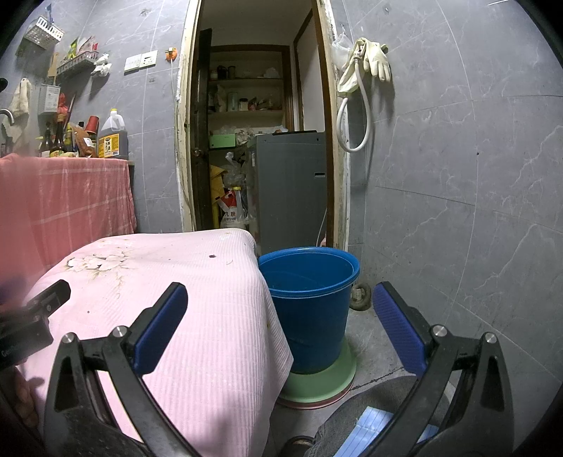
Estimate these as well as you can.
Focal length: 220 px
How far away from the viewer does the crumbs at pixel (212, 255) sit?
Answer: The crumbs at pixel (212, 255) sit 34.5 centimetres from the camera.
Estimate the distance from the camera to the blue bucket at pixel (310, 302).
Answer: From the lens, the blue bucket at pixel (310, 302) is about 38.4 centimetres away.
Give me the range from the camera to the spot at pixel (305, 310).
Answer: The camera sees the spot at pixel (305, 310) at a depth of 39.2 centimetres.
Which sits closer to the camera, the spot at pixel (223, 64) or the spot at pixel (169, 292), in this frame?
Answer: Looking at the spot at pixel (223, 64) and the spot at pixel (169, 292), the camera sits closer to the spot at pixel (169, 292).
